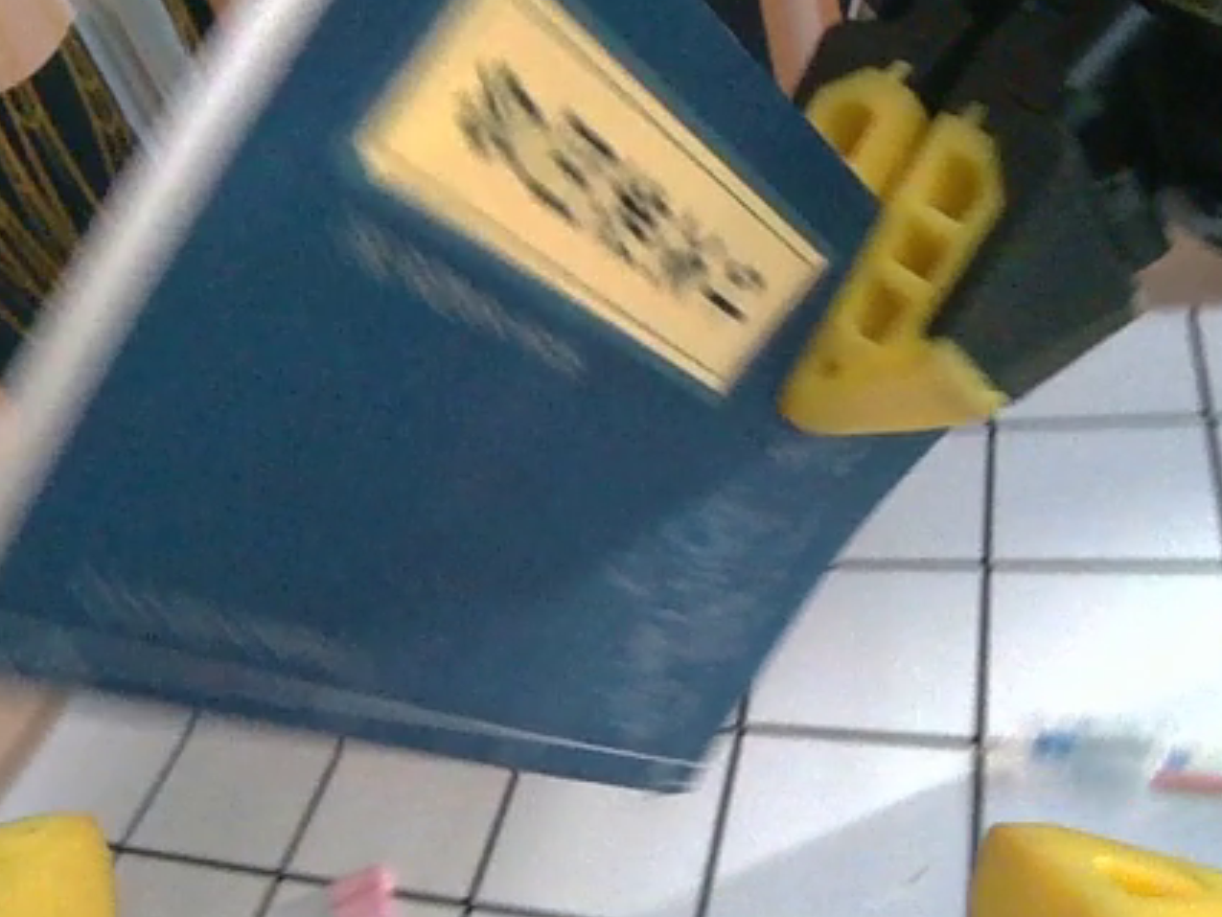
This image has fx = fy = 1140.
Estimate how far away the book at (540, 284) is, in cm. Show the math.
Real size ≈ 12.6 cm
Edge pixels: (271, 720), (710, 12)
Apparent size = √((710 − 271)² + (720 − 12)²) = 833 px
Depth = focal length × real size / apparent size = 1140 × 12.6 / 833 = 17.2 cm
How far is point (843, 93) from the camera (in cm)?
21.0
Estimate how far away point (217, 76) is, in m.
0.133
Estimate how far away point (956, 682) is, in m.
0.490
